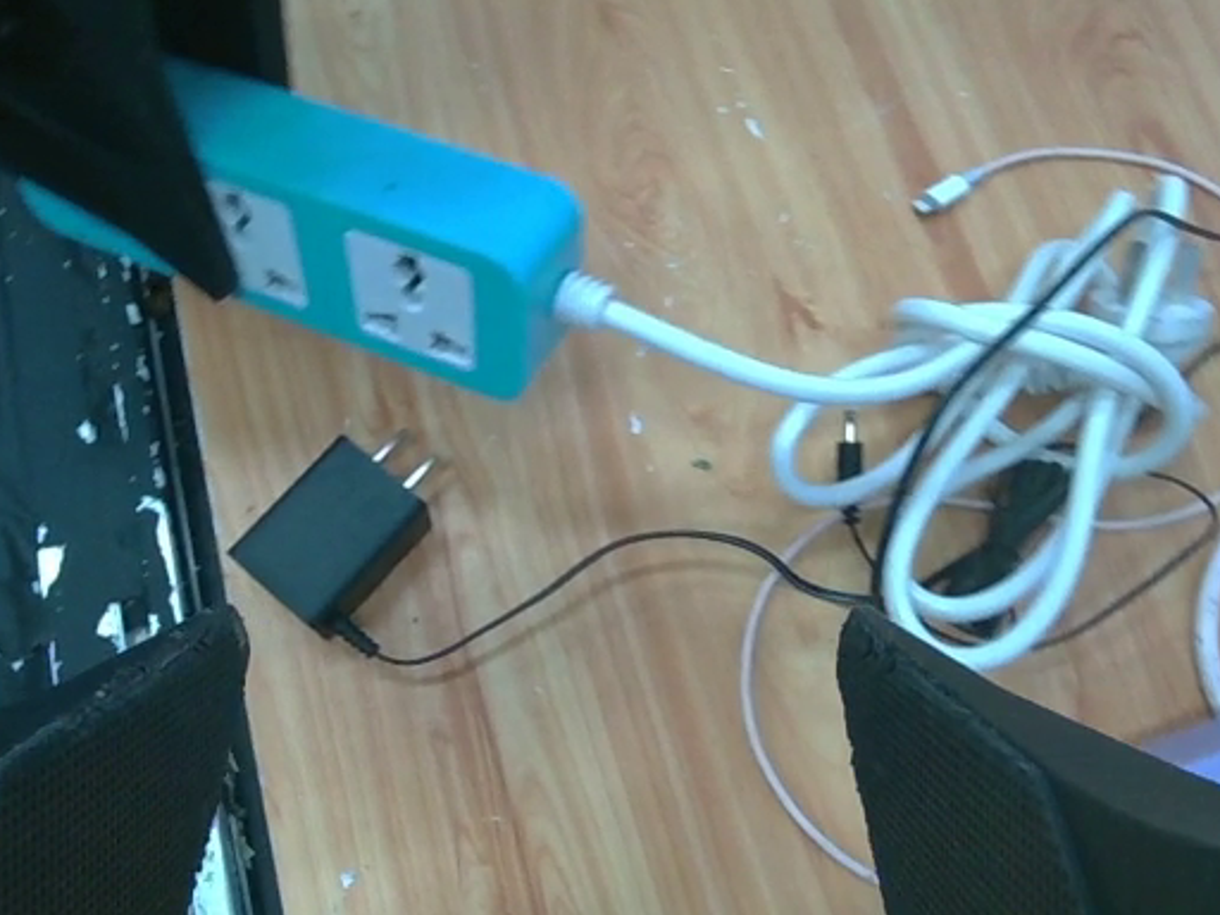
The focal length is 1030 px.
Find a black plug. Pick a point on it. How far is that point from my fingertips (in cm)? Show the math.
Where the fingertips would meet: pixel (538, 634), depth: about 14.9 cm
Black plug: pixel (346, 523), depth: about 29.4 cm
Ahead = object depth - fingertip depth = 29.4 - 14.9 = 14.5 cm
Right of the fingertips: about -6.1 cm
Down from the fingertips: about -1.3 cm
Total distance = sqrt(ahead^2 + right^2 + down^2) = sqrt(14.5^2 + (-6.1)^2 + (-1.3)^2) = 15.8 cm
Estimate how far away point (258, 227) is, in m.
0.250
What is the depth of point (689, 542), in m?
0.326
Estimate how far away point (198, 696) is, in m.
0.130
